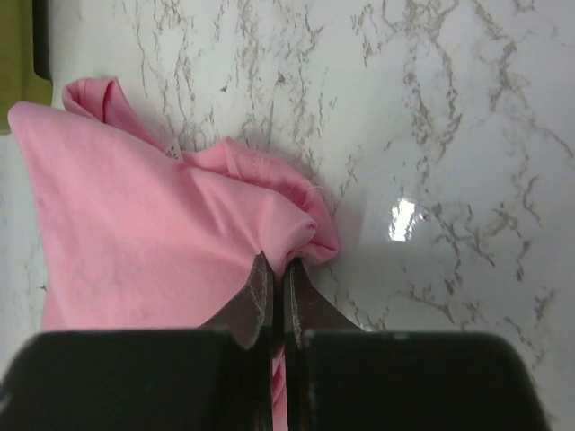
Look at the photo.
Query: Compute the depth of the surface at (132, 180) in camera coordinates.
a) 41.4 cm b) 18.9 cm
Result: b)
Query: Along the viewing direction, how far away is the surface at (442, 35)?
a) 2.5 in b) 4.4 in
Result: b)
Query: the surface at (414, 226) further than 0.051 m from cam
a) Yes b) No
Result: a)
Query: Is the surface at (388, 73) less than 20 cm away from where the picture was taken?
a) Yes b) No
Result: a)
